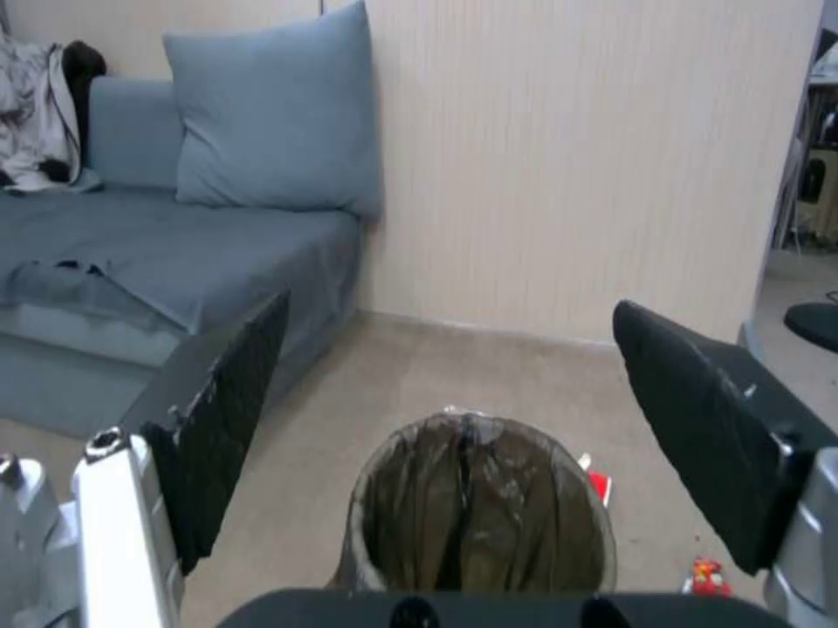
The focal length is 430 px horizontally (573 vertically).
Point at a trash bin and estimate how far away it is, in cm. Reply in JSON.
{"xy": [410, 523], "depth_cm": 51.2}
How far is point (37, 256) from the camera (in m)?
0.846
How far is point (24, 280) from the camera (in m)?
0.818
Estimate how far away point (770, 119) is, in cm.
110.4
